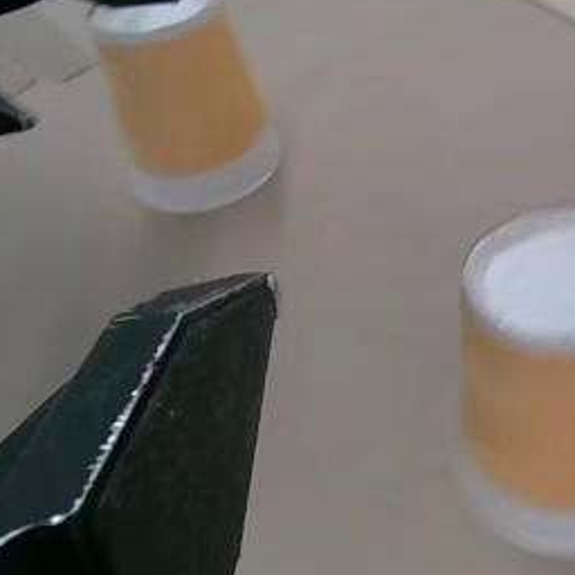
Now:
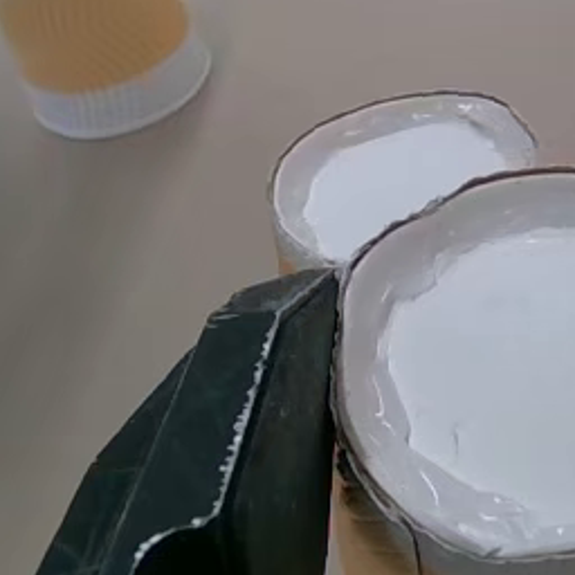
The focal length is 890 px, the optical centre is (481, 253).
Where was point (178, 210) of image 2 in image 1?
[284, 274]
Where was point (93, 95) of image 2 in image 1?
[194, 180]
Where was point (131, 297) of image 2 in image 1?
hidden
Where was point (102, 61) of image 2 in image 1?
[203, 152]
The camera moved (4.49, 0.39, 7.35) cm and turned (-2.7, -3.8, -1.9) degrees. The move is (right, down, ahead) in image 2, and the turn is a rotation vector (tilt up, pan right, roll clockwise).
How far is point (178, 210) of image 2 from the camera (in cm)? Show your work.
Same point in image 1: (284, 274)
Lens distortion: small
Corrected for the turn = (284, 274) rotated by (2.7, 3.8, 1.9) degrees = (345, 227)
Parallax in x = 345 - 178 = 167 px
Pixels from centre = 345 - 481 = -136 px
Depth = (focal length × move right - pixels from centre × move ahead) / parallax = (890 × 4.49 - (-136) × 7.35) / 167 = (3996.1 - (-999.6)) / 167 = 4995.7 / 167 = 29.9 cm
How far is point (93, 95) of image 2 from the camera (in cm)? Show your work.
Same point in image 1: (194, 180)
Lens distortion: small
Corrected for the turn = (194, 180) rotated by (2.7, 3.8, 1.9) degrees = (260, 131)
Parallax in x = 260 - 93 = 167 px
Pixels from centre = 260 - 481 = -221 px
Depth = (focal length × move right - pixels from centre × move ahead) / parallax = (890 × 4.49 - (-221) × 7.35) / 167 = (3996.1 - (-1624.35)) / 167 = 5620.45 / 167 = 33.7 cm
